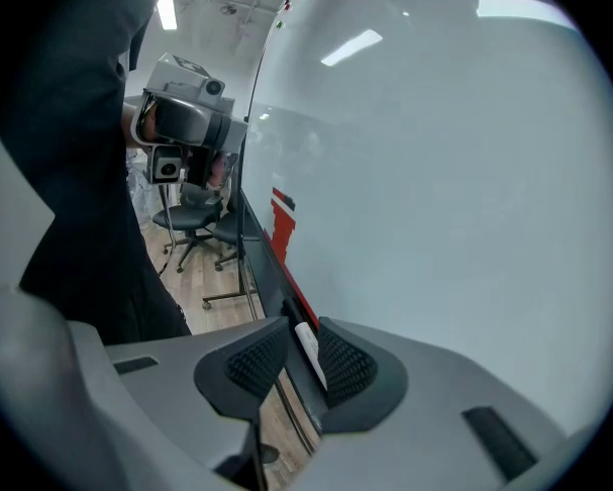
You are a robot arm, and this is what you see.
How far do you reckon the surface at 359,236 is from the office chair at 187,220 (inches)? 53.5
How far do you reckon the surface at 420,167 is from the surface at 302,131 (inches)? 6.3
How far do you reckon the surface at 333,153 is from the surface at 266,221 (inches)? 9.0
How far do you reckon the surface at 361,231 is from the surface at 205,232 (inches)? 69.5
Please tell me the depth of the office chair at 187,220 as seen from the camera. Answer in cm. 102.7
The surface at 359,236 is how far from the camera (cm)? 11.8
